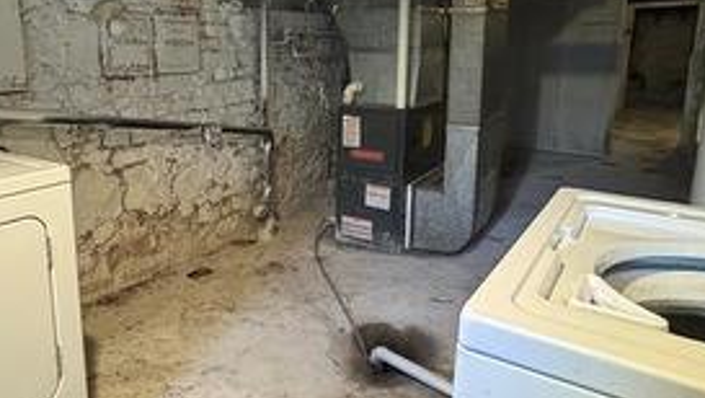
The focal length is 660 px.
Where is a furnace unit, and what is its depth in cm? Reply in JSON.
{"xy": [383, 171], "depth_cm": 359.0}
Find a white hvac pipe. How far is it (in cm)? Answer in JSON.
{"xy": [404, 29], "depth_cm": 341.9}
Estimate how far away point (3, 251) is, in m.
1.721
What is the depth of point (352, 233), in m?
3.737
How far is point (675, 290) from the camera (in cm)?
153.2
